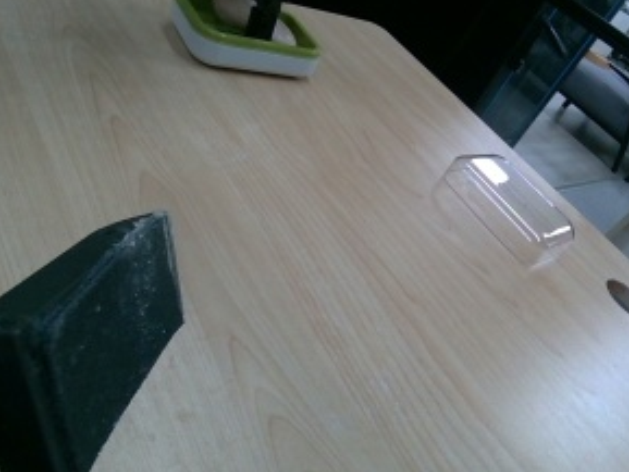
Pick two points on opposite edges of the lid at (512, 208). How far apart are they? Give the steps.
Real span ≈ 12.8 cm
Opposite edges: (461, 157), (553, 249)
Span in the image = √((553 − 461)² + (249 − 157)²) = 130 px
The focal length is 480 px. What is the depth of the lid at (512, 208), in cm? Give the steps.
Distance = focal length × real span / span in the image = 480 × 12.8 / 130 = 47.3 cm
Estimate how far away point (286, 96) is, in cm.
45.4
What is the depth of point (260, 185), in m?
0.339
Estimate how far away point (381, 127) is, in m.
0.497
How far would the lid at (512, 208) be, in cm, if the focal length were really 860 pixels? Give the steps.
Distance = focal length × real span / span in the image = 860 × 12.8 / 130 = 84.7 cm
